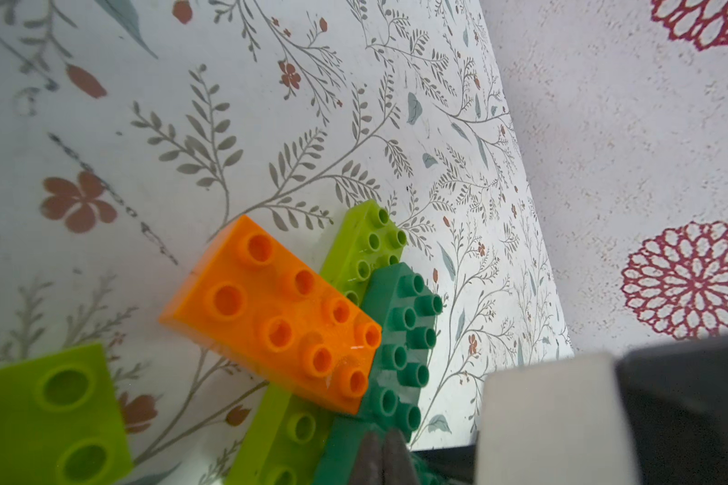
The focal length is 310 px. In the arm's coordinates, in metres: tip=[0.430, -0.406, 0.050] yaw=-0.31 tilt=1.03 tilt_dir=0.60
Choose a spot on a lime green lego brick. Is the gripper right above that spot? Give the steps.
Lime green lego brick: pixel (46, 393)
Where the gripper would land: (303, 424)
Error right in the image ~ -0.076 m
Error up in the image ~ 0.017 m
Image right, in the arm's axes = (cos(yaw), sin(yaw)) = (cos(-0.31), sin(-0.31)) = (0.952, -0.305)
Image up, in the arm's axes = (-sin(yaw), cos(yaw)) = (0.305, 0.952)
Move = error right * image right + error up * image up = -0.076 * (0.952, -0.305) + 0.017 * (0.305, 0.952) = (-0.067, 0.039) m
Target = tip + move = (0.430, -0.406) + (-0.067, 0.039) = (0.363, -0.367) m
Length of the move = sqrt((-0.067)**2 + 0.039**2) = 0.078 m
Lined up (within 0.02 m)? 0.078 >= 0.02, so no
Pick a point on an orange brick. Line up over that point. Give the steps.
Orange brick: pixel (286, 332)
Where the gripper would land: (303, 424)
Error right in the image ~ -0.029 m
Error up in the image ~ 0.032 m
Image right, in the arm's axes = (cos(yaw), sin(yaw)) = (cos(-0.31), sin(-0.31)) = (0.952, -0.305)
Image up, in the arm's axes = (-sin(yaw), cos(yaw)) = (0.305, 0.952)
Move = error right * image right + error up * image up = -0.029 * (0.952, -0.305) + 0.032 * (0.305, 0.952) = (-0.018, 0.039) m
Target = tip + move = (0.430, -0.406) + (-0.018, 0.039) = (0.412, -0.367) m
Length of the move = sqrt((-0.018)**2 + 0.039**2) = 0.043 m
Lined up to begin with (within 0.02 m)? 0.043 >= 0.02, so no
